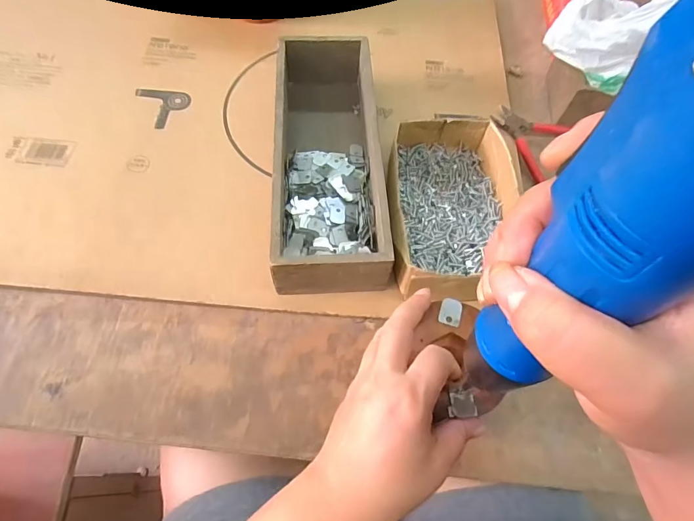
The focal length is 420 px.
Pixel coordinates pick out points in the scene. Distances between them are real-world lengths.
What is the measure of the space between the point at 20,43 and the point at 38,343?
15.52 inches

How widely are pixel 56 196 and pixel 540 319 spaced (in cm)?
46.6

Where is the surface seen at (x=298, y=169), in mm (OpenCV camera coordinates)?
(-50, -93, 435)

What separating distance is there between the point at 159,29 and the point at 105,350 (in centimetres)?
41.8

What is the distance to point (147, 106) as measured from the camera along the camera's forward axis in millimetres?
481

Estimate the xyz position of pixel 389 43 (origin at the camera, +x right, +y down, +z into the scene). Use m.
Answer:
(0.055, -0.282, 0.551)

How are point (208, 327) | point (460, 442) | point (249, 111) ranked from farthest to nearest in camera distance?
1. point (249, 111)
2. point (208, 327)
3. point (460, 442)

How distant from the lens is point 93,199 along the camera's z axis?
1.397 feet

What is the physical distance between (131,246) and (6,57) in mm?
323

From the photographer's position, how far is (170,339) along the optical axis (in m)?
0.379

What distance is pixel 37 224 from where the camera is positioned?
403 mm

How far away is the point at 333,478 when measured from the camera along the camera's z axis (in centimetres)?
22.4

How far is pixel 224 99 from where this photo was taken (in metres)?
0.495

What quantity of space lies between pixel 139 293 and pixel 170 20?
39.0 centimetres

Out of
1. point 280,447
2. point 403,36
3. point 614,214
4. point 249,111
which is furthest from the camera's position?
point 403,36

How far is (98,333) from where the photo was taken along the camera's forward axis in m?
0.376

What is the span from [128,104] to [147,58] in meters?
0.082

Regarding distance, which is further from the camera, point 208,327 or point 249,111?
point 249,111

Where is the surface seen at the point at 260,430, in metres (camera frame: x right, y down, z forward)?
(-0.071, 0.139, 0.346)

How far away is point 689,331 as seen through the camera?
116 mm

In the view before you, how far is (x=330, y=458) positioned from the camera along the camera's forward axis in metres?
0.233

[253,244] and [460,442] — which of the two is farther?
[253,244]

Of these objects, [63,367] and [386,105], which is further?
[386,105]
